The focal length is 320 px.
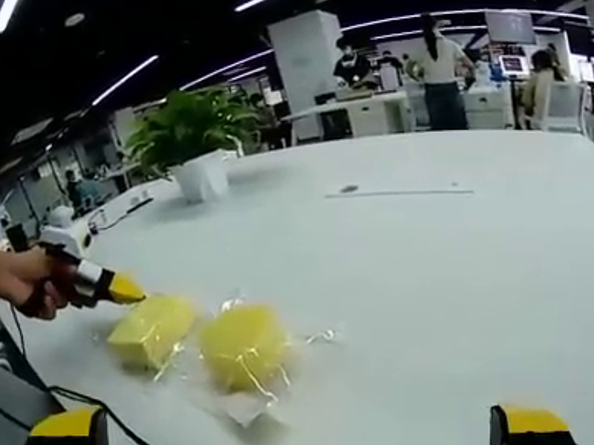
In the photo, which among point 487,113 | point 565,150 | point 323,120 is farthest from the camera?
point 323,120

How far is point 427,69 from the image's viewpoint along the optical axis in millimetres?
2342

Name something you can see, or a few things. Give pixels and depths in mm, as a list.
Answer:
- plant (186, 127): 783 mm

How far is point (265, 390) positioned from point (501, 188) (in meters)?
0.501

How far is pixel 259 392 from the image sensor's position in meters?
0.235

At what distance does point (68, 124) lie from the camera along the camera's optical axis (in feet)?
16.296

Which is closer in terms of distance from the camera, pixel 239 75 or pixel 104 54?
pixel 104 54

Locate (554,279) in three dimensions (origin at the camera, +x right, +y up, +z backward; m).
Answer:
(0.275, -0.048, -0.259)

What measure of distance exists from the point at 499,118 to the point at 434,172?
8.645 ft

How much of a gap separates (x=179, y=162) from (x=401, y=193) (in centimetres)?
58.2

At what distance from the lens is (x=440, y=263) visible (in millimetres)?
346

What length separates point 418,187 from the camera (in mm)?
578

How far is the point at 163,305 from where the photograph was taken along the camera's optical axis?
1.167 feet

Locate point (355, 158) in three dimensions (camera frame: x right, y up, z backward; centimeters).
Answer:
(16.3, 18.3, -88.5)

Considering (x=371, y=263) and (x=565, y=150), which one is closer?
(x=371, y=263)

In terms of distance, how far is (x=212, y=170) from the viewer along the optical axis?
872 mm

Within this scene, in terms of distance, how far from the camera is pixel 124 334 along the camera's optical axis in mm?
319

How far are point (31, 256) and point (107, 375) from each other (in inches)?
7.41
